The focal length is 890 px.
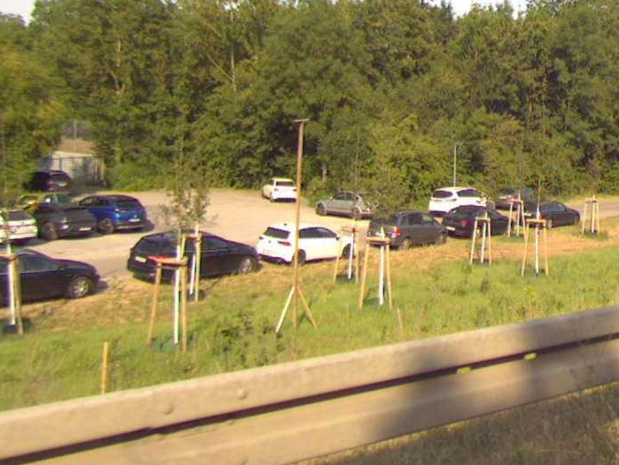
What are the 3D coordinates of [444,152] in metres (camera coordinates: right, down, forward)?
(8.13, -4.59, 53.59)

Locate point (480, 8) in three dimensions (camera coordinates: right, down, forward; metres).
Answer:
(12.13, -15.43, 62.06)

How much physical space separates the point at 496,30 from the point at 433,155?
39.6ft

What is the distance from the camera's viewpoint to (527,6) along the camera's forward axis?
68.2 meters

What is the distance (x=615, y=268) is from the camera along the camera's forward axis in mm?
28754

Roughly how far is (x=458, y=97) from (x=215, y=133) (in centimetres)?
1827

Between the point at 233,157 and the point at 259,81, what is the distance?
729 centimetres

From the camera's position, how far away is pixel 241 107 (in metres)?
61.5

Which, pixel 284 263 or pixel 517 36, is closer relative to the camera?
pixel 284 263

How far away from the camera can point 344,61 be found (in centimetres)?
6093

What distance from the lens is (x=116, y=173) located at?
65.0 m

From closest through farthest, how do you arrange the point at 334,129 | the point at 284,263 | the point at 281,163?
the point at 284,263 < the point at 334,129 < the point at 281,163

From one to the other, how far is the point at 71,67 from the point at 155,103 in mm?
6293

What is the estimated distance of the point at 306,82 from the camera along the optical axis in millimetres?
56025

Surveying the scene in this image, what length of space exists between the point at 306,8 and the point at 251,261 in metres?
28.2

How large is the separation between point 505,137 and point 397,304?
4100 centimetres

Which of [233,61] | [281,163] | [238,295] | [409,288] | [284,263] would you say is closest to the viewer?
[409,288]

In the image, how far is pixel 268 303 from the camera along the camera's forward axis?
78.5ft

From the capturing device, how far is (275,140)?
60.7m

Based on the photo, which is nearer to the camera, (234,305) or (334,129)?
(234,305)

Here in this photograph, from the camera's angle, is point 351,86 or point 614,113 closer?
point 351,86

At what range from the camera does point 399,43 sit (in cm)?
6521

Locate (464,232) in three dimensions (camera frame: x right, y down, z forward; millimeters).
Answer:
(7281, 63, 41610)
